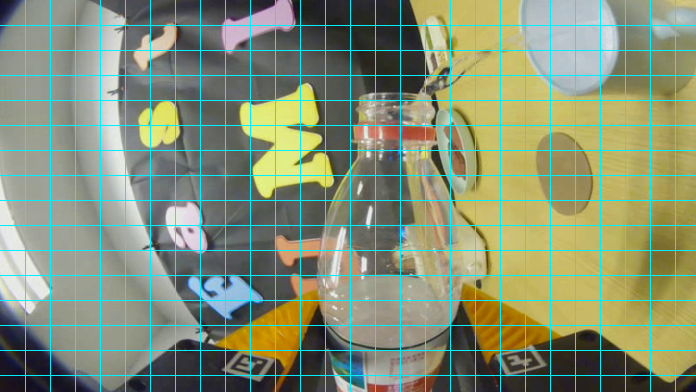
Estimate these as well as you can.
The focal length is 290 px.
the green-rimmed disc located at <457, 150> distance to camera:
21.7 in
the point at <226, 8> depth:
31.2 in
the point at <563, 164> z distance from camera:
9.4 in
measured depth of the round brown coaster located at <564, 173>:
9.5 in
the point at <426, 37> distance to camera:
21.7 in
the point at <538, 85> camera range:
9.5 in
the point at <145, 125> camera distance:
40.3 in
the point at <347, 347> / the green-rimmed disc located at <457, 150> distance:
21.0 in
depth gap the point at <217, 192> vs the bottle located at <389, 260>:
36.6 in
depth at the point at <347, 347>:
4.0 in
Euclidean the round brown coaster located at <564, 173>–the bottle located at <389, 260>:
10.5 in
